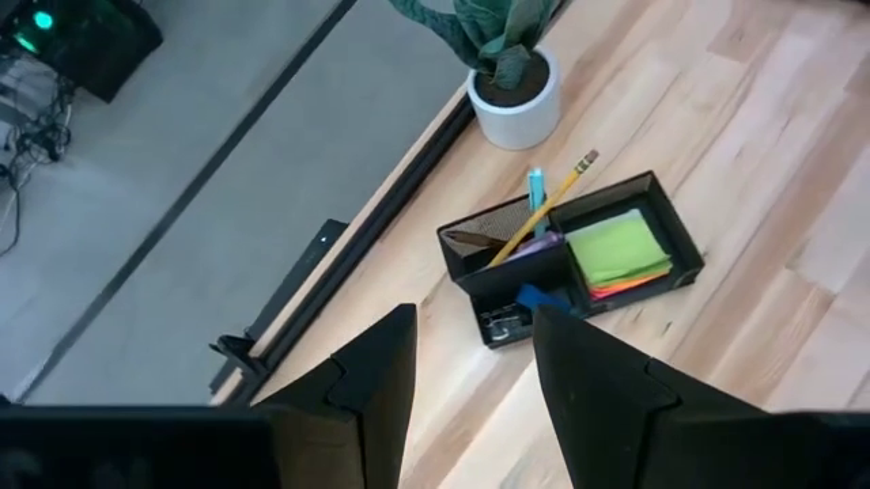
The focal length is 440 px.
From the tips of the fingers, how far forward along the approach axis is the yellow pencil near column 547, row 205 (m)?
About 0.269 m.
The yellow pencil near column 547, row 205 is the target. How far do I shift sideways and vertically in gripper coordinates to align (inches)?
Move the gripper 3.2 in right and 1.5 in down.
